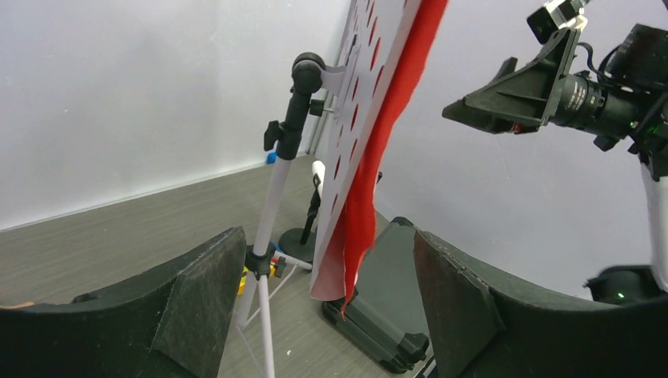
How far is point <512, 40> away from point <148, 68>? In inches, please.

30.8

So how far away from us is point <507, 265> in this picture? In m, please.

0.896

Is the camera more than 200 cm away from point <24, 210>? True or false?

False

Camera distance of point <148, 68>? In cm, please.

68.3

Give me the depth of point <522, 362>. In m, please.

0.064

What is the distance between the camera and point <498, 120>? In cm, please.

43.7

